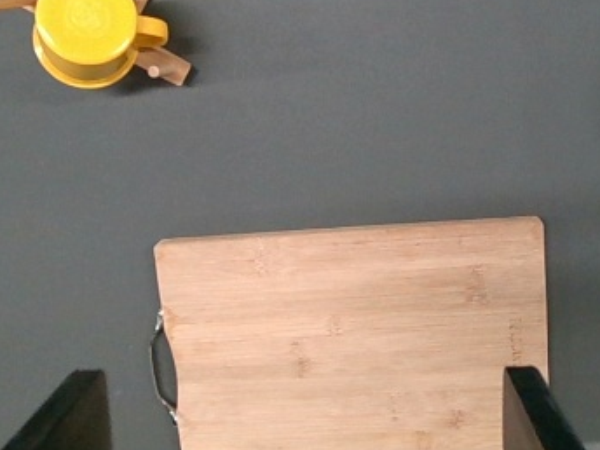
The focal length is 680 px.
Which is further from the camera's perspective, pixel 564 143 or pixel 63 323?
pixel 63 323

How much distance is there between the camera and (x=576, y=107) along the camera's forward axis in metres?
0.534

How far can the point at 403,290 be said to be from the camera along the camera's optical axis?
57.8cm

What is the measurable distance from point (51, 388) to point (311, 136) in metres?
0.340

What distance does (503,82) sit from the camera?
53.6 centimetres

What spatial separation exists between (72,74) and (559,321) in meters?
0.446

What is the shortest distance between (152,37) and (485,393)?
0.404 metres

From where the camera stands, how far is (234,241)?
0.587m

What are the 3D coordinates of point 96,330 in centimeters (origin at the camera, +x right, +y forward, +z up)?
(-18.3, 63.9, -9.4)

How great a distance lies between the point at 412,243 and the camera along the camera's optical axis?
0.566 m

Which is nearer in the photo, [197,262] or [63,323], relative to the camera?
[197,262]

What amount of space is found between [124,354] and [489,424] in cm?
33.2

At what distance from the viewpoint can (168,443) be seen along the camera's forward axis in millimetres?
660

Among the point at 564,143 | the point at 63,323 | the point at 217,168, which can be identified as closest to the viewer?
the point at 564,143

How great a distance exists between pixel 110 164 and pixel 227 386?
221 mm

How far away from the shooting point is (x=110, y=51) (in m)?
0.468

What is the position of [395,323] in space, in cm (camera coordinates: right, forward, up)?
(8.2, 58.7, -8.3)

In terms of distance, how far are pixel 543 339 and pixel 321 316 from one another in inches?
7.47

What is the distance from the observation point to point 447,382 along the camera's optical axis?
1.952 ft

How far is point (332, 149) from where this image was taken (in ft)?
1.866

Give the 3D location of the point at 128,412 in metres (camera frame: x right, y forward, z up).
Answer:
(-0.157, 0.657, -0.171)

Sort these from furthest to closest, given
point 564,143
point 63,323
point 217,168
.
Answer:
point 63,323
point 217,168
point 564,143
